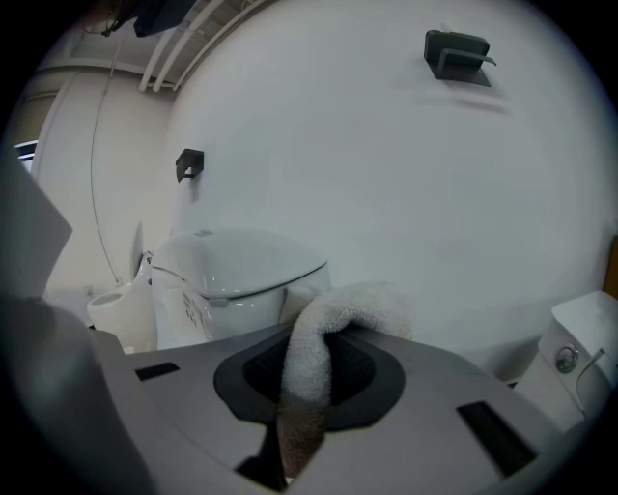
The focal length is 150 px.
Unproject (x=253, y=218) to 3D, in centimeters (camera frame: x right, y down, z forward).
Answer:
(-21.2, -11.7, 50.7)

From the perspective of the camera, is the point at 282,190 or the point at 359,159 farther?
the point at 282,190

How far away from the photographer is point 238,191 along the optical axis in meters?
0.523

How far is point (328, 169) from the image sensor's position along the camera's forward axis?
35.5cm

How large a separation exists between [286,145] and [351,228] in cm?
33.1

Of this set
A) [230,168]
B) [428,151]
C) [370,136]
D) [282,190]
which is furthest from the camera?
[230,168]

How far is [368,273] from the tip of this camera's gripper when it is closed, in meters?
0.297

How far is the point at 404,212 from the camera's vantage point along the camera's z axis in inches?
11.67

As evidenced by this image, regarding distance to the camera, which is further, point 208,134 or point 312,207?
point 208,134

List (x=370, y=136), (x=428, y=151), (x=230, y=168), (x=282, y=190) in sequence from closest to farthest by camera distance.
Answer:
(x=428, y=151) → (x=370, y=136) → (x=282, y=190) → (x=230, y=168)

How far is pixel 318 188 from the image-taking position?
37.8 cm

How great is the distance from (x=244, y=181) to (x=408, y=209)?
1.801 ft

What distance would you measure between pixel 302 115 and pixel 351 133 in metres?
0.176

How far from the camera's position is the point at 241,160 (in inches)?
19.21

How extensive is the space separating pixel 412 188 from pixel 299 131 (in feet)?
1.169

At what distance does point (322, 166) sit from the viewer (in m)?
0.361

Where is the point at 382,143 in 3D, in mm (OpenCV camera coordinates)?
(174, -259, 282)

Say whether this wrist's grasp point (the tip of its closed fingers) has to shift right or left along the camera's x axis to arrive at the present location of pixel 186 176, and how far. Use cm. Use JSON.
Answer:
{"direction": "left", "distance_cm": 75.3}

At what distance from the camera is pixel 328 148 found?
34.2 cm

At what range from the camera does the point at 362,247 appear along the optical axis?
1.164ft

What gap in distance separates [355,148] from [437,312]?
1.550 feet

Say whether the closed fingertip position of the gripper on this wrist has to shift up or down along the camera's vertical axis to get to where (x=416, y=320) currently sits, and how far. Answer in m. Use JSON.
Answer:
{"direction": "down", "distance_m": 0.135}

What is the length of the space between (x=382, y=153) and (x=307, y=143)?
0.695 ft

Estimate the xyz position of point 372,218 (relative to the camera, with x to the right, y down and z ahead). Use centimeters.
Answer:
(14.9, -7.9, 33.2)

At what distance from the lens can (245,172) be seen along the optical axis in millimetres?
487

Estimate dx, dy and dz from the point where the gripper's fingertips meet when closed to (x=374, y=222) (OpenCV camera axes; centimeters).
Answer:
(16.1, -12.1, 22.5)

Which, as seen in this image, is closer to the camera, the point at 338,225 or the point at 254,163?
the point at 338,225
